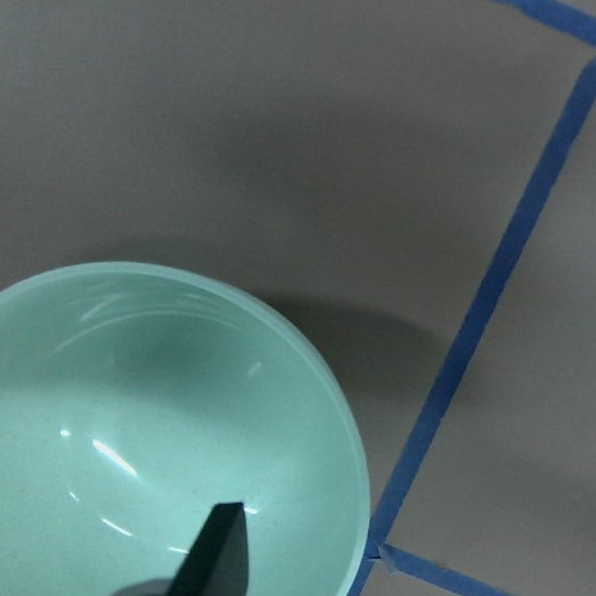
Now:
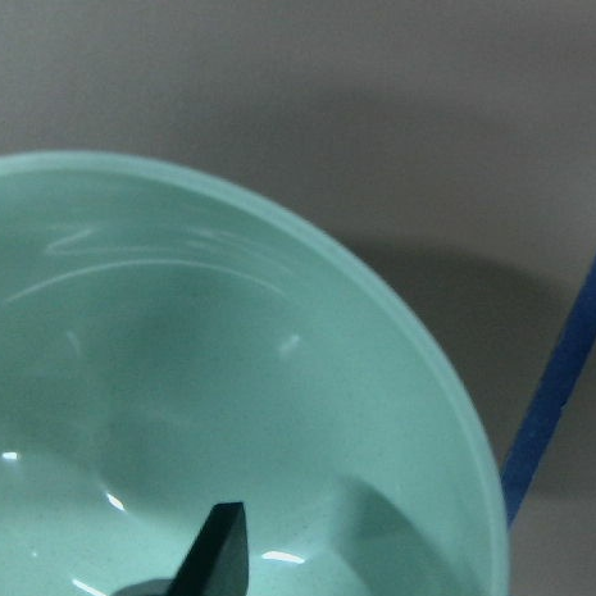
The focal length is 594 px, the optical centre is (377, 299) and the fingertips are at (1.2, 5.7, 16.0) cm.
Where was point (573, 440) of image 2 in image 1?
[448, 441]
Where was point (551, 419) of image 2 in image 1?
[433, 426]
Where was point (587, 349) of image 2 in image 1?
[458, 379]
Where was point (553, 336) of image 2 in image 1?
[435, 369]
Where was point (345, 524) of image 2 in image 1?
[286, 492]
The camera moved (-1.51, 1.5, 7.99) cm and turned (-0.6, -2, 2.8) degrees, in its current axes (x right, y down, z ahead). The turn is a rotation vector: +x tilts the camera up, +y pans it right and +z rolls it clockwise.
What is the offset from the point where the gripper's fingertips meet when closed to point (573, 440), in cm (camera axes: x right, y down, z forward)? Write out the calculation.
Match in image 1: (448, 441)
Lens distortion: small
With the camera's turn undone = (448, 441) rotated by (0.6, 2, -2.8) degrees = (476, 431)
Disparity in x = 476 - 573 = -97 px
Pixels from centre = 476 - 377 = 99 px
Depth = (focal length × move right - pixels from centre × move ahead) / disparity = (594 × (-1.51) - 99 × 7.99) / (-97) = (-896.94 - 791.01) / (-97) = -1687.95 / (-97) = 17.4 cm
Right of the camera = (x - centre x) × depth / focal length = (573 - 377) × 17.4 / 594 = 5.7 cm
Down from the camera = (y - centre y) × depth / focal length = (440 - 299) × 17.4 / 594 = 4.1 cm
Offset = (right, down, depth) - fingertips = (5.7, 4.1, 17.4) - (1.2, 5.7, 16.0) = (4.5, -1.6, 1.4) cm
Is that point where the fingertips would close? no
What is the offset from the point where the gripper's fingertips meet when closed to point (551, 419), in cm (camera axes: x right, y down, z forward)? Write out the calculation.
Match in image 1: (433, 426)
Lens distortion: small
With the camera's turn undone = (433, 426) rotated by (0.6, 2, -2.8) degrees = (460, 417)
Disparity in x = 460 - 551 = -91 px
Pixels from centre = 460 - 377 = 83 px
Depth = (focal length × move right - pixels from centre × move ahead) / disparity = (594 × (-1.51) - 83 × 7.99) / (-91) = (-896.94 - 663.17) / (-91) = -1560.11 / (-91) = 17.1 cm
Right of the camera = (x - centre x) × depth / focal length = (551 - 377) × 17.1 / 594 = 5.0 cm
Down from the camera = (y - centre y) × depth / focal length = (419 - 299) × 17.1 / 594 = 3.5 cm
Offset = (right, down, depth) - fingertips = (5.0, 3.5, 17.1) - (1.2, 5.7, 16.0) = (3.8, -2.2, 1.1) cm
Is that point where the fingertips would close? no
